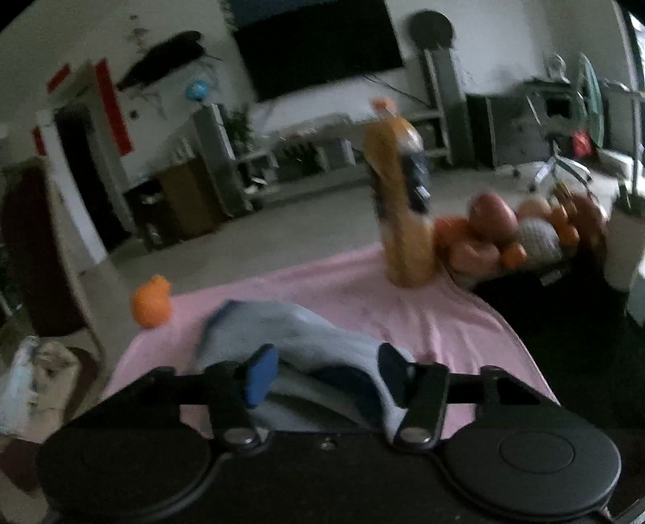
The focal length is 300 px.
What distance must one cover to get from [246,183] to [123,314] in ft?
4.444

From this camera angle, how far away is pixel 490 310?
35.5 cm

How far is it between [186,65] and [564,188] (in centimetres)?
241.4

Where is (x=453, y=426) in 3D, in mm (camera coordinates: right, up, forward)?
(121, -144, 245)

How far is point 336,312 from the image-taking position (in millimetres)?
451

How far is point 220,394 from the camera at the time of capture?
0.072 metres

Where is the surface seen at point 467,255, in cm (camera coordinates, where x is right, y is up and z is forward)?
(19.6, 3.2, 38.9)

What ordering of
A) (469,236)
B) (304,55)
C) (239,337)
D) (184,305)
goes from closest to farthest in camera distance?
(239,337), (469,236), (184,305), (304,55)

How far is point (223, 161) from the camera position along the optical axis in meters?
2.075

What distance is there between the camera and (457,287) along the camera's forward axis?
40.7 cm

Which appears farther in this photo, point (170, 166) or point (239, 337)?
point (170, 166)

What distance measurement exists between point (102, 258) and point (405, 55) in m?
3.834

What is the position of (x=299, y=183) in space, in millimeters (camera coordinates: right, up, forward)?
(-222, 720, 2180)

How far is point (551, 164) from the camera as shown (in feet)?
4.594

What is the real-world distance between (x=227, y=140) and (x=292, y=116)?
1.758ft

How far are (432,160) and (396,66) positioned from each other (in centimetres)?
80.0

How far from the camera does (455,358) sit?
1.059 ft

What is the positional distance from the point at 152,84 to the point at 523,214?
270.0cm

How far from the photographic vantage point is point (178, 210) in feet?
6.957

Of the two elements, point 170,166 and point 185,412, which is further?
point 170,166

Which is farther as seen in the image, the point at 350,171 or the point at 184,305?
the point at 350,171

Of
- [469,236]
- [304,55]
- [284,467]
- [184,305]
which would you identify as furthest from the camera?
[304,55]

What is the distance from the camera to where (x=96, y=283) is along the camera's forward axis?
7.537 feet
